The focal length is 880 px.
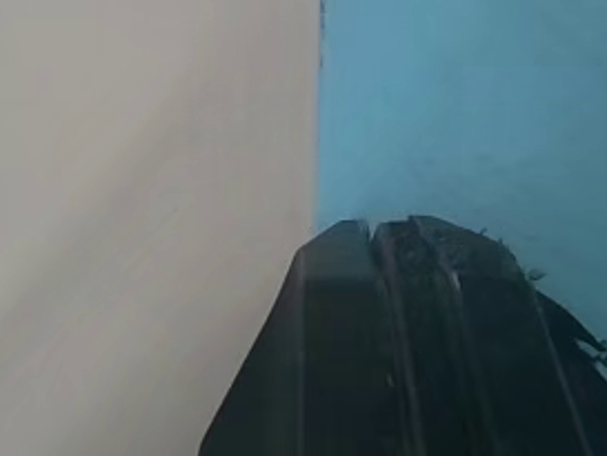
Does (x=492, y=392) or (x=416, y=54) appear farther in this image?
(x=416, y=54)

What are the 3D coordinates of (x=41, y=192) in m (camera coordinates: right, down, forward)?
(-0.032, -0.004, 0.109)

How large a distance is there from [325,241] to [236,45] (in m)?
0.04

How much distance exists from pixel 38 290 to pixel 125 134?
2.2cm

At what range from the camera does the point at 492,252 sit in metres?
0.08

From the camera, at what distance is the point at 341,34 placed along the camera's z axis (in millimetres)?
113

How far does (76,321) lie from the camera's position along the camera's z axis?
0.331 feet

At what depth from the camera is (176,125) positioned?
110 mm

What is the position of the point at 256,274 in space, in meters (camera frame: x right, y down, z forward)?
(-0.005, 0.005, 0.101)

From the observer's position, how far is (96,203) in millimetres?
107

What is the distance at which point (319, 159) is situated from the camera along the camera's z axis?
106 millimetres

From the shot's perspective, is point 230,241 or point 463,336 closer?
point 463,336

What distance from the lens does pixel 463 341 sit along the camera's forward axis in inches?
2.61

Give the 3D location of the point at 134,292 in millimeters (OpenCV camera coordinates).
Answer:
(-19, 7, 101)

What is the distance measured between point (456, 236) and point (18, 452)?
0.05 meters

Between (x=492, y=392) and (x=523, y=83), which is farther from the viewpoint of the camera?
(x=523, y=83)

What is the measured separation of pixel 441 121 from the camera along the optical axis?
0.348ft

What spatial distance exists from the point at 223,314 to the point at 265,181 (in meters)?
0.02

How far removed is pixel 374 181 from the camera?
104 millimetres
